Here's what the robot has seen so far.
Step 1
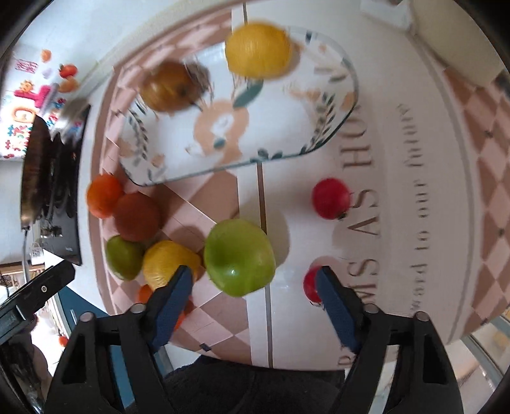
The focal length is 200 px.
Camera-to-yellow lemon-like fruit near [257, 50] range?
Estimated at 115 mm.
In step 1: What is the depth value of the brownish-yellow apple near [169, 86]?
149 mm from the camera.
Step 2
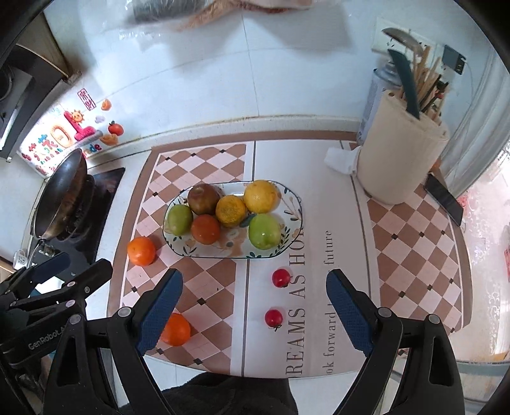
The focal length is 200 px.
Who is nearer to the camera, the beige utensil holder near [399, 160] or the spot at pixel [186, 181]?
It looks like the beige utensil holder near [399, 160] is nearer.
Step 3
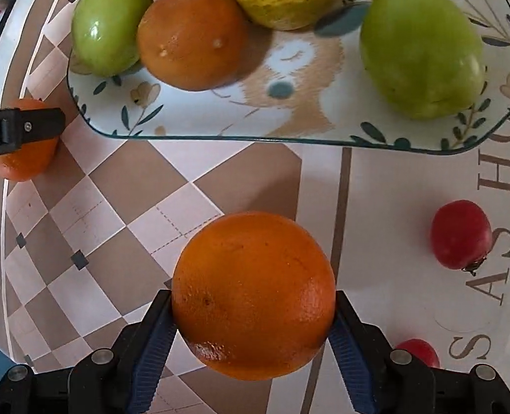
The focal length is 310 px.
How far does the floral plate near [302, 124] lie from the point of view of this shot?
Around 133 mm.
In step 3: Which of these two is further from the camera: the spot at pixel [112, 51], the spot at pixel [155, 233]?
The spot at pixel [155, 233] is further.
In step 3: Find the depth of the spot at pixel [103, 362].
The spot at pixel [103, 362] sits about 66 mm away.
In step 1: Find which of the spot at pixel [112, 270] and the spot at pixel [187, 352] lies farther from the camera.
The spot at pixel [187, 352] is more distant.
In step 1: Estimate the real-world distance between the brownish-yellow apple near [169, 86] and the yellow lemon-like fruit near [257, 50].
Roughly 92 mm in a straight line.
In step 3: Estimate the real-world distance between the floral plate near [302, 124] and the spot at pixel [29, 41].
It's about 314 mm.
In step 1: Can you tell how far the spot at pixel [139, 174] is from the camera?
Roughly 199 mm from the viewpoint.
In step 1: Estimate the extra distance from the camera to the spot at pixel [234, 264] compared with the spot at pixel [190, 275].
Around 28 mm, I think.
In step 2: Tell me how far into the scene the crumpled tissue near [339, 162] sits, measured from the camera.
That's 415 mm.
